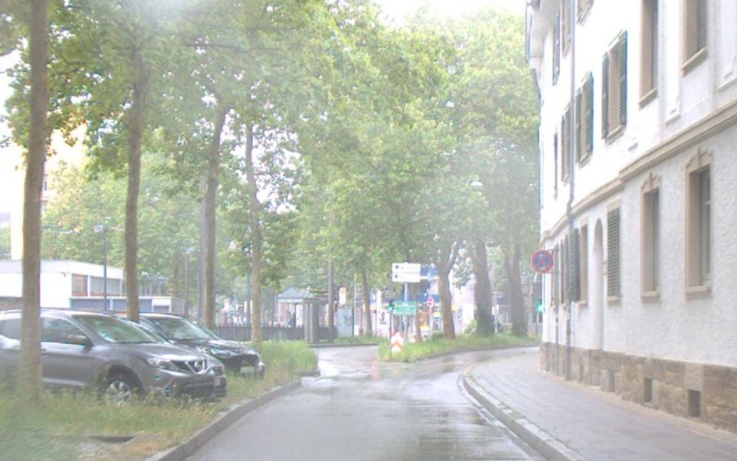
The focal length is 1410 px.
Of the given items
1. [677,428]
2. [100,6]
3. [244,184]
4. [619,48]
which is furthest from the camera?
[244,184]

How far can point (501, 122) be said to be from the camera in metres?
75.1

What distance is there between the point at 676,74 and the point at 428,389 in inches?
1924

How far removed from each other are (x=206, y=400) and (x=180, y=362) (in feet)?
6.12

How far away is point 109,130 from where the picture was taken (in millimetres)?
31360

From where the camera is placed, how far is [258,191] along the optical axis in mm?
47314

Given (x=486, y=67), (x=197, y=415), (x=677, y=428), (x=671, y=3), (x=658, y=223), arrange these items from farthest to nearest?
(x=486, y=67) > (x=658, y=223) > (x=671, y=3) > (x=197, y=415) > (x=677, y=428)

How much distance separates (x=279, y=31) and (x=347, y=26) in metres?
7.69

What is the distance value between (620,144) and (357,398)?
4345cm

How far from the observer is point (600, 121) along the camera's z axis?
28479 mm

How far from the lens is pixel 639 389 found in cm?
2312

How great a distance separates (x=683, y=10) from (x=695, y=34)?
0.63 metres

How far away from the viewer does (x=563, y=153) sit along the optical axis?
35.8m

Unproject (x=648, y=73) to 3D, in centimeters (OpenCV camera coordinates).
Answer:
(450, -240, 2276)

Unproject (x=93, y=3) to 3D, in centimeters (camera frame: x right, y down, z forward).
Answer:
(-474, -372, 2485)

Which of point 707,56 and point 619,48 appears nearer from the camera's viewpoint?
point 707,56

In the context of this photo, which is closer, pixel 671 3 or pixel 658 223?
pixel 671 3

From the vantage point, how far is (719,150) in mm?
18194

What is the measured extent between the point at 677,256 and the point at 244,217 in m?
28.2

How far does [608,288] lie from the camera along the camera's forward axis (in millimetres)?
27381

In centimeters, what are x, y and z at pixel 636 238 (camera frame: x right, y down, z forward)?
(452, 14, 2377)

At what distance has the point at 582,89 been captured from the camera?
3130 cm

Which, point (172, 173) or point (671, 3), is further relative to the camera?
point (172, 173)
